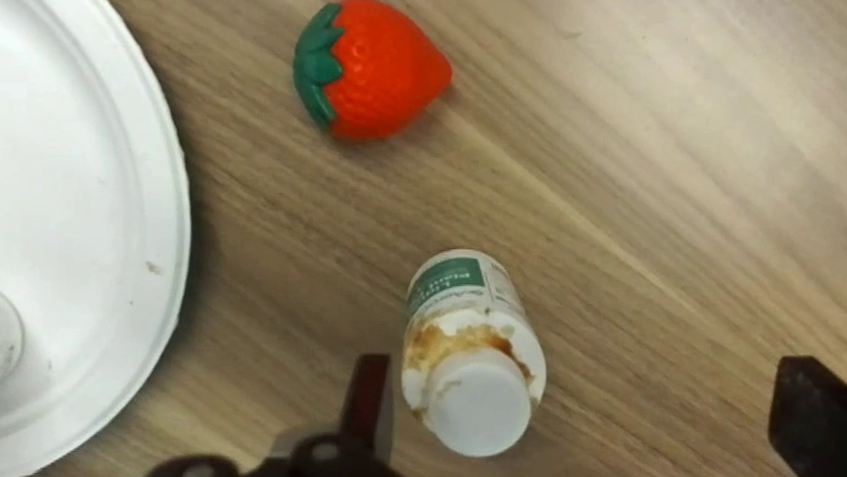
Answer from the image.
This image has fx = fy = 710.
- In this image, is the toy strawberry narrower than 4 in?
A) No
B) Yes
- B
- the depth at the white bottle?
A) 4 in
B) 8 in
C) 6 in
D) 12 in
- B
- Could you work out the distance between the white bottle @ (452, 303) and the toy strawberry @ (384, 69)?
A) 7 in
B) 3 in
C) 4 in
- B
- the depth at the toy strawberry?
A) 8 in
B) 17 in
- A
